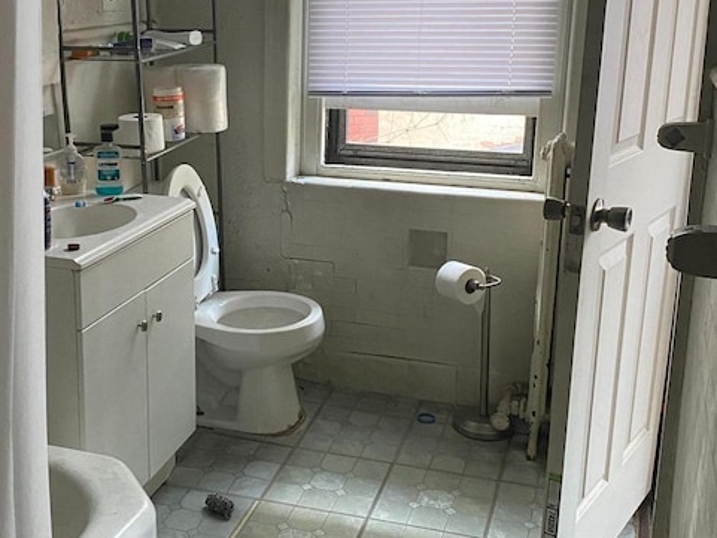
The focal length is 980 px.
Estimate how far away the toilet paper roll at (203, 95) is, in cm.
314.1
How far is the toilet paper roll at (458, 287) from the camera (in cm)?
302.9
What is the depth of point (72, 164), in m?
2.75
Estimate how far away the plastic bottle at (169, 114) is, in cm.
306.6
